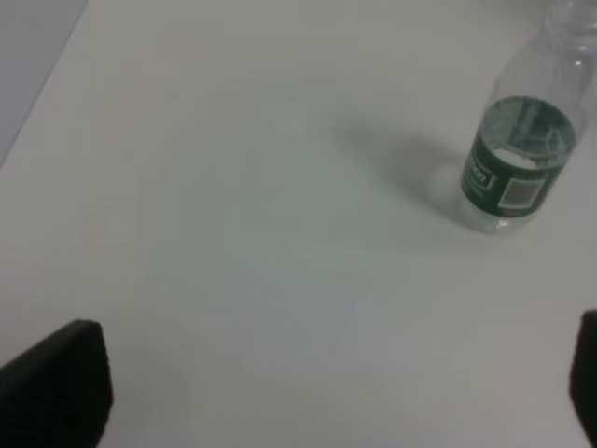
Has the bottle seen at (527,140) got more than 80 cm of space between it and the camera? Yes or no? No.
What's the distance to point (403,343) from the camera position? 38.6 cm.
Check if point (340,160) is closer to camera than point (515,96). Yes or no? No.
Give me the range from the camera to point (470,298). Maybe 40.5 cm.
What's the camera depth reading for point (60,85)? 55.1 cm or so.
